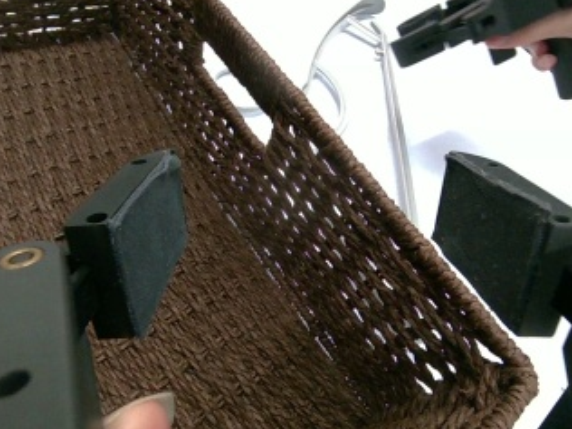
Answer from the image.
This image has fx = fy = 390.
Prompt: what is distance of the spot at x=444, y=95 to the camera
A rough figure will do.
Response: 44 centimetres

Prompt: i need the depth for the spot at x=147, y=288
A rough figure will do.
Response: 9 centimetres

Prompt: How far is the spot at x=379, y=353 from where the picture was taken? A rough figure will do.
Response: 20 centimetres

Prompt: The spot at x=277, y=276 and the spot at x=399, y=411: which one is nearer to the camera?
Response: the spot at x=399, y=411

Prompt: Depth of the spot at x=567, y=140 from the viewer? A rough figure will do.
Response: 46 centimetres

